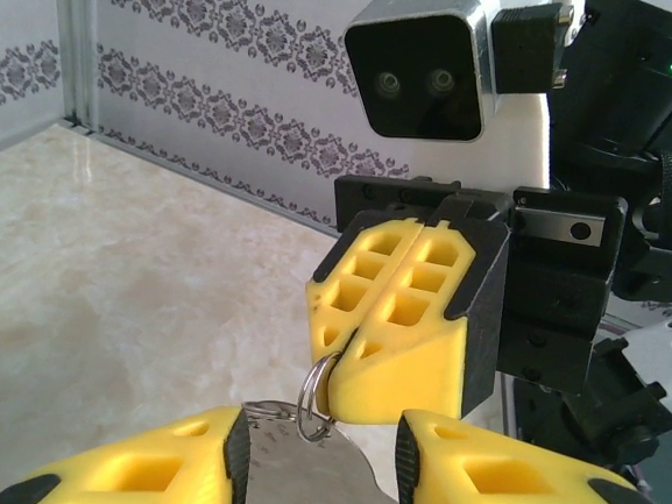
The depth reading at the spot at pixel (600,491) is 2.4 inches.
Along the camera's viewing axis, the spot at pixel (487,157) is 6.3 inches out.
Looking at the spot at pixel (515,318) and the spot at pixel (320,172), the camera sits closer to the spot at pixel (515,318).
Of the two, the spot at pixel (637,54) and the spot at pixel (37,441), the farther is the spot at pixel (37,441).
